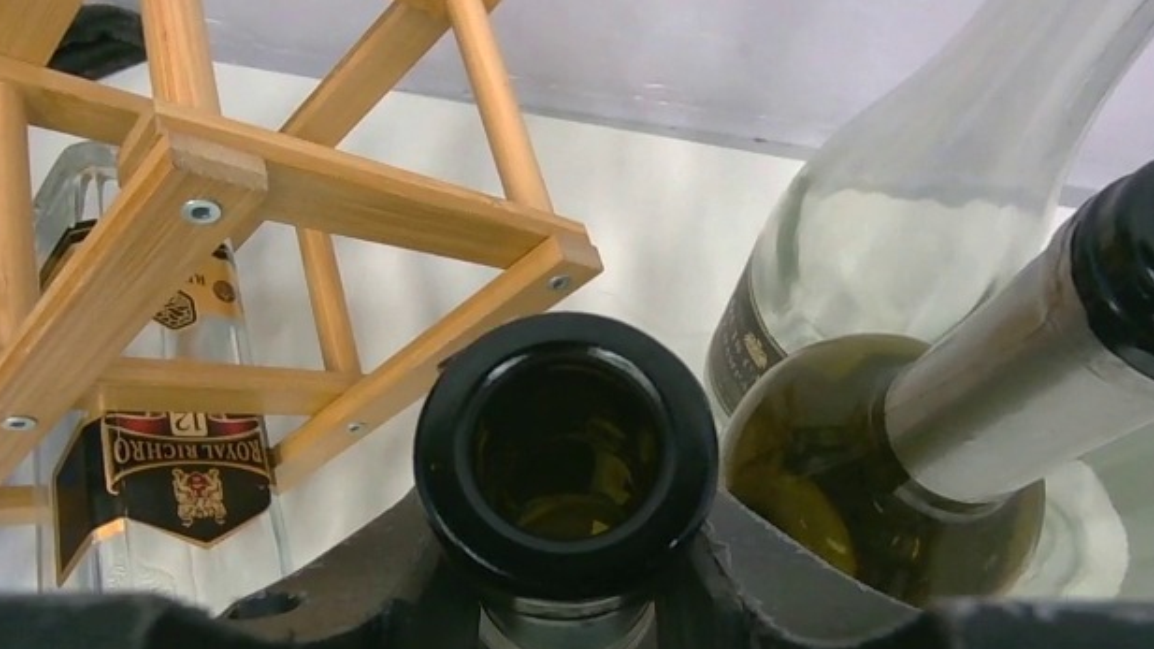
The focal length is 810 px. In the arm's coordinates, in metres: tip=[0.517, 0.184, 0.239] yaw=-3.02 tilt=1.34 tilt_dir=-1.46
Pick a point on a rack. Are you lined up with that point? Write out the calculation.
Rack: pixel (45, 365)
Spot straight below the gripper: (571, 449)
Offset right in the image ≈ -0.128 m
Offset up in the image ≈ 0.034 m
Image right, in the arm's axes = (cos(yaw), sin(yaw)) = (cos(-3.02), sin(-3.02)) = (-0.993, -0.121)
Image up, in the arm's axes = (-sin(yaw), cos(yaw)) = (0.121, -0.993)
Move = offset right × image right + offset up × image up = -0.128 × (-0.993, -0.121) + 0.034 × (0.121, -0.993) = (0.131, -0.018) m
Target = tip + move = (0.517, 0.184) + (0.131, -0.018) = (0.648, 0.166) m
Length of the move = √(0.131² + (-0.018)²) = 0.132 m
Lined up (within 0.02 m)? 0.132 ≥ 0.02, so no
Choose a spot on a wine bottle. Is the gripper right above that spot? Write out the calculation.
Wine bottle: pixel (161, 519)
Spot straight below the gripper: (571, 449)
Offset right in the image ≈ -0.126 m
Offset up in the image ≈ 0.014 m (measured in the arm's xy plane; from this camera angle, the point appears below the landing spot)
Image right, in the arm's axes = (cos(yaw), sin(yaw)) = (cos(-3.02), sin(-3.02)) = (-0.993, -0.121)
Image up, in the arm's axes = (-sin(yaw), cos(yaw)) = (0.121, -0.993)
Move = offset right × image right + offset up × image up = -0.126 × (-0.993, -0.121) + 0.014 × (0.121, -0.993) = (0.127, 0.001) m
Target = tip + move = (0.517, 0.184) + (0.127, 0.001) = (0.644, 0.185) m
Length of the move = √(0.127² + 0.001²) = 0.127 m
Lined up (within 0.02 m)? 0.127 ≥ 0.02, so no
